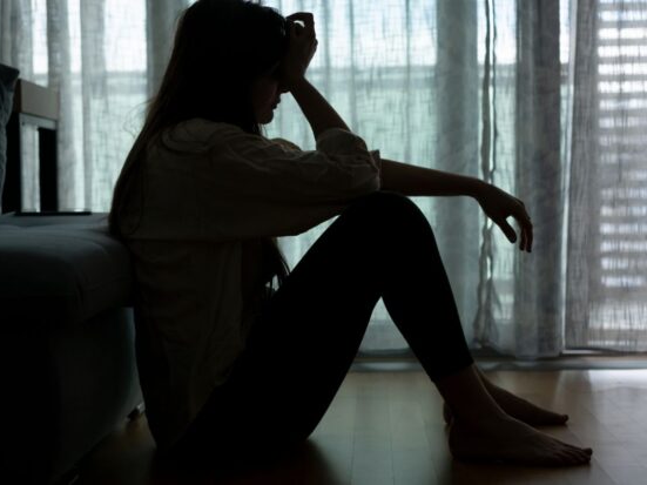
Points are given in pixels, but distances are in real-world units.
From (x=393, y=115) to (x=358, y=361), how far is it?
69 cm

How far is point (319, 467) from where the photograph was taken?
1671mm

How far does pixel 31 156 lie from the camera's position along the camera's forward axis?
2.85m

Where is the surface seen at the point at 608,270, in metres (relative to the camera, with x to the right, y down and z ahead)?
(0.78, 0.08, 2.72)

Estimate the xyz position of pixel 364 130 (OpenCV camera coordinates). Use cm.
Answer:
(11, -31, 275)

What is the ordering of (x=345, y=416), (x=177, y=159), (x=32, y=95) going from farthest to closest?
(x=32, y=95) → (x=345, y=416) → (x=177, y=159)

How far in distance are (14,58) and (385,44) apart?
107 cm

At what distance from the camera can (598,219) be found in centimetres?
270

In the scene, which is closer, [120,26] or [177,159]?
[177,159]

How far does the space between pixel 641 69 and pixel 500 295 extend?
0.72 metres

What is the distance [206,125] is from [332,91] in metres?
1.26

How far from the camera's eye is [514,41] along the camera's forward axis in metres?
2.69

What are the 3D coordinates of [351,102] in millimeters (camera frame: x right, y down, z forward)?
(78, -389, 2740)

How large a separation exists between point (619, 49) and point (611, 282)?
631 millimetres

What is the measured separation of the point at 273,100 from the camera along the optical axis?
1.72m

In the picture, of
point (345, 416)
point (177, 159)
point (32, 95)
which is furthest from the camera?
point (32, 95)

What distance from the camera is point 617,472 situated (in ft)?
5.28

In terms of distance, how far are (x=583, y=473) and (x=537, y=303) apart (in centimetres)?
117

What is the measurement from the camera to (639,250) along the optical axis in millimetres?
2709

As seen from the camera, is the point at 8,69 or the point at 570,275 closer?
the point at 8,69

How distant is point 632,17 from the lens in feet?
8.73

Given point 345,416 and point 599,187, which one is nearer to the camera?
point 345,416

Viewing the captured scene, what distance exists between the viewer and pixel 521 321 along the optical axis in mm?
2716
